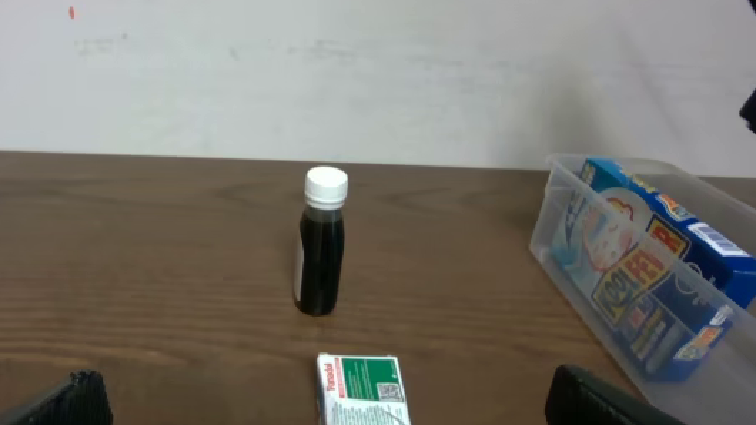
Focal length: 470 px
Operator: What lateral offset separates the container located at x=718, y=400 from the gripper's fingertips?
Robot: 23.5 centimetres to the right, more or less.
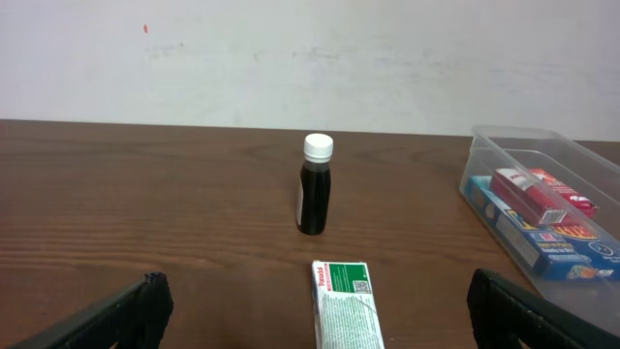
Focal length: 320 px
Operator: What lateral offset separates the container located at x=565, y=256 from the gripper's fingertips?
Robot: 25.3 centimetres to the right, more or less.
